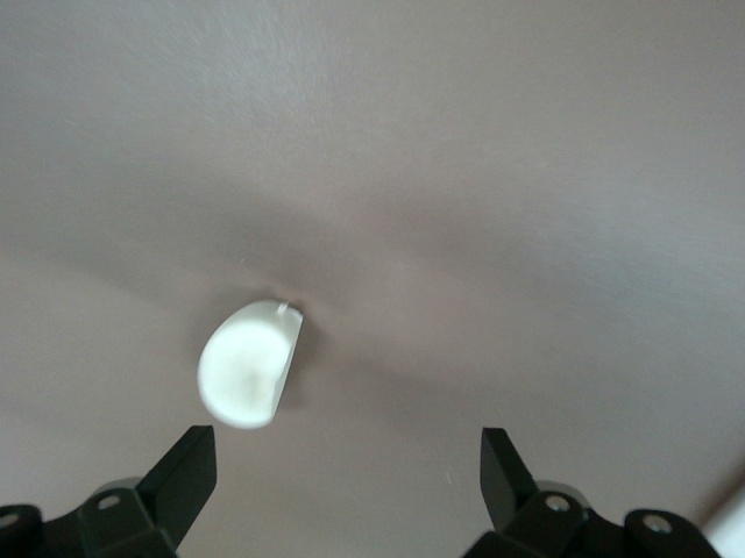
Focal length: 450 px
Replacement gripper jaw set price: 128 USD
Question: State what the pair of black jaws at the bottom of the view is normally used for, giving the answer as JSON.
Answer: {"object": "black gripper jaws", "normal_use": "grasping and holding objects"}

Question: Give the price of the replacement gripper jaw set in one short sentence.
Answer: The replacement gripper jaw set costs 128 USD.

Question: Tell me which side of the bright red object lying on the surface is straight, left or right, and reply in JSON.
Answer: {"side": "right", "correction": "The object is white, not bright red."}

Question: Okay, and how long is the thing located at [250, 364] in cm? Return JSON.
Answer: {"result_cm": 6.6}

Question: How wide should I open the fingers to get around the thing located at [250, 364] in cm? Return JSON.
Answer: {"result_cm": 4.4}

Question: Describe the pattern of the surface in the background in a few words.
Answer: Plain grey with soft, blurry shadows

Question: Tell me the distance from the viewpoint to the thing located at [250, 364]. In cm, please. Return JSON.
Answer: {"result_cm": 22.4}

